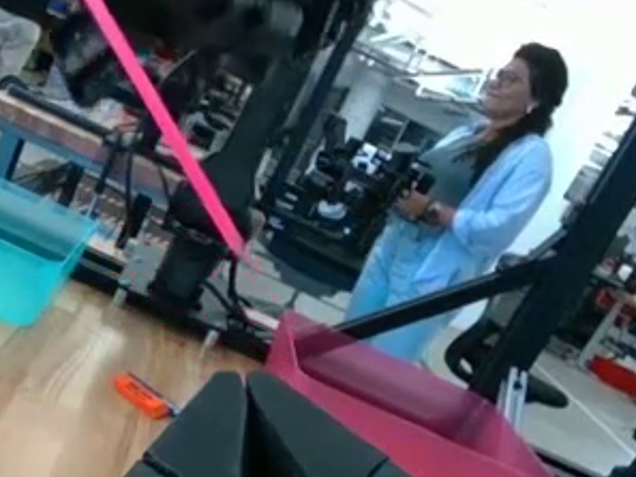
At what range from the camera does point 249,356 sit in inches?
30.23

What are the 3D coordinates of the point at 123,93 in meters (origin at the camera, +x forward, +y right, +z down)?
(0.433, -0.124, -0.093)

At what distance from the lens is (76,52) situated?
426 millimetres

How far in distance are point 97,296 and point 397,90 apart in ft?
14.249

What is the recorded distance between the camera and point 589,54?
4.822 m

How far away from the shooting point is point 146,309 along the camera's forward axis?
0.736 m

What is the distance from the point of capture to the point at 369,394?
782 mm

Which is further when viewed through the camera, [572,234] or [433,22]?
[433,22]

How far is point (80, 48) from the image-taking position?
423 mm

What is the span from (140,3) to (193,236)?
0.407m

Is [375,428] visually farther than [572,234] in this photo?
No

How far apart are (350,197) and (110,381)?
71.34 inches

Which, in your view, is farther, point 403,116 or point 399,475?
point 403,116

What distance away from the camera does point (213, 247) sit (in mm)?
754

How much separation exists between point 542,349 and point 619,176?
7.59 inches

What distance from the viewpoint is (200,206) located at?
73.4 cm

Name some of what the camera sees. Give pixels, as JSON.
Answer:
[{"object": "stick", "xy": [146, 93]}]

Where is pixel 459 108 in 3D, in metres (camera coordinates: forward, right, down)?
(4.868, 0.894, -0.849)
